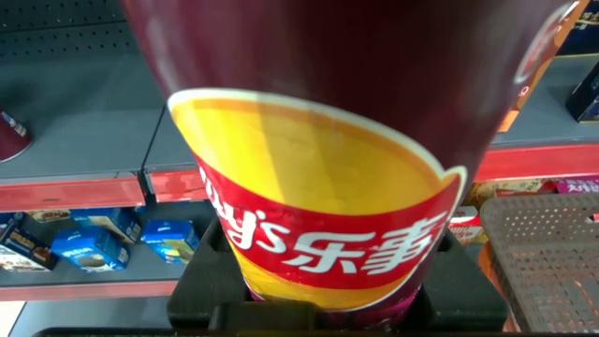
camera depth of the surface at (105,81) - 21 inches
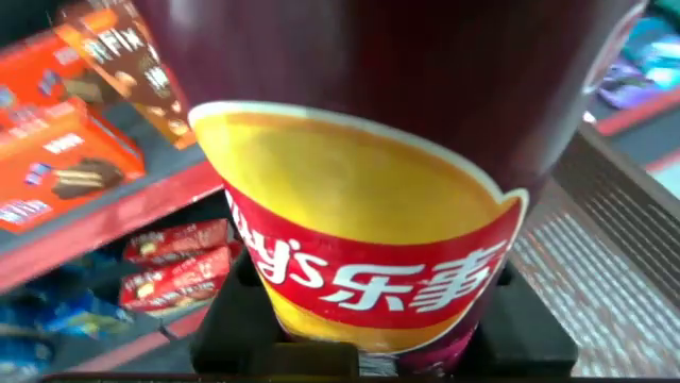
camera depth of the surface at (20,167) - 14 inches
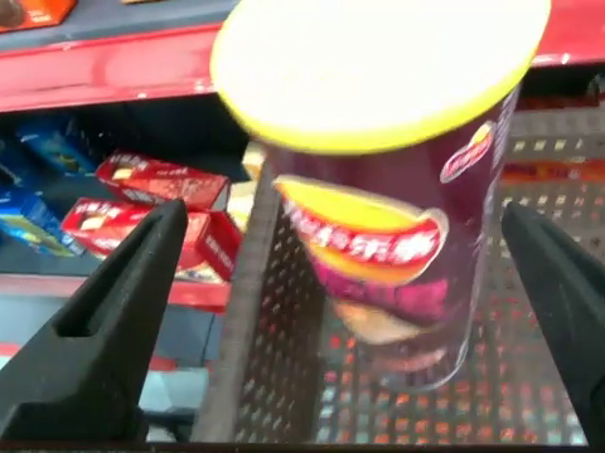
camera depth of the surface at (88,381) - 3 inches
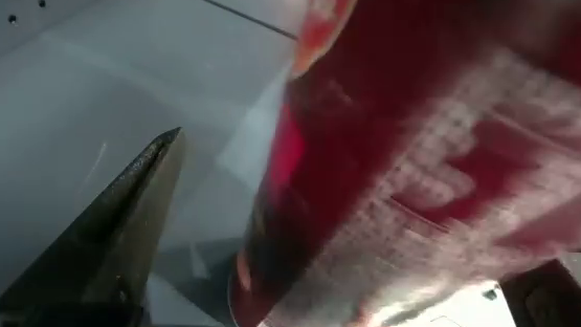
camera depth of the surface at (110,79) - 10 inches
